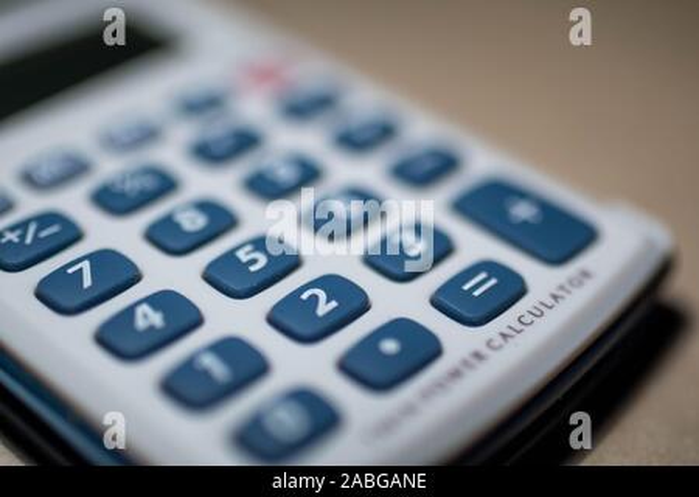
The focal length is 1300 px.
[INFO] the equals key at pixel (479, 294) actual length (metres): 0.010
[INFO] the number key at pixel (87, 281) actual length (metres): 0.011
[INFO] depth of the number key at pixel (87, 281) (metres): 0.139
